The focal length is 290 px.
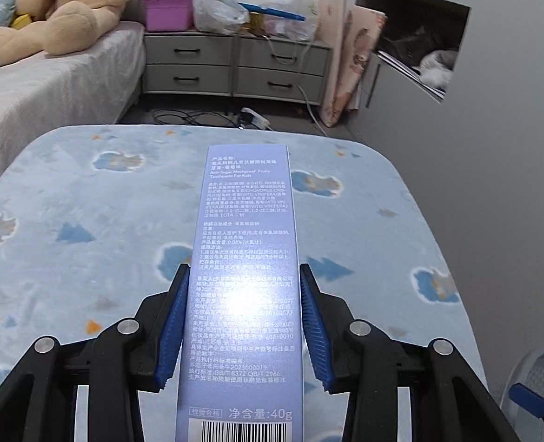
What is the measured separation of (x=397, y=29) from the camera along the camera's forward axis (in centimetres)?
108.4

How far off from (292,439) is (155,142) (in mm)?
452

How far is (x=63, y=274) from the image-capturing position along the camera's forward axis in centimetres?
24.2

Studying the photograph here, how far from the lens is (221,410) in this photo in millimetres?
79

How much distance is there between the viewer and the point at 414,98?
3.056ft

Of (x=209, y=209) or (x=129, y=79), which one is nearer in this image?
(x=209, y=209)

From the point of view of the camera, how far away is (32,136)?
0.46 metres

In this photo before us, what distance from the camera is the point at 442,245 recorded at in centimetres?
80.3

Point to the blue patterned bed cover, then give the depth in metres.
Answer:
(65, 263), 0.251 metres

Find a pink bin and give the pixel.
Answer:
(168,12)

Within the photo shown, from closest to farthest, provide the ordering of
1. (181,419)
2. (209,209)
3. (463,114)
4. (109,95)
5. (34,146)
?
(181,419)
(209,209)
(34,146)
(463,114)
(109,95)

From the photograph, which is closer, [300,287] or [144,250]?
[300,287]

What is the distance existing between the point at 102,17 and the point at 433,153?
130.2 centimetres

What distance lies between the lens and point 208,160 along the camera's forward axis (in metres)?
0.14

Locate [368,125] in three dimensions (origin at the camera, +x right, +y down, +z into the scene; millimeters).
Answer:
(491, -466, 1320)

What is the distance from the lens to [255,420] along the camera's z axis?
0.08m

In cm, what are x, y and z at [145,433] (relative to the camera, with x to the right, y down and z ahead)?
(-9.4, 17.1, 16.4)

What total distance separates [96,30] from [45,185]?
28.32 inches

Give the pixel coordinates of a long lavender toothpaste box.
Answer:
(247, 263)

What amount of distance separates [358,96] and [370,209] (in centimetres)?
122.0
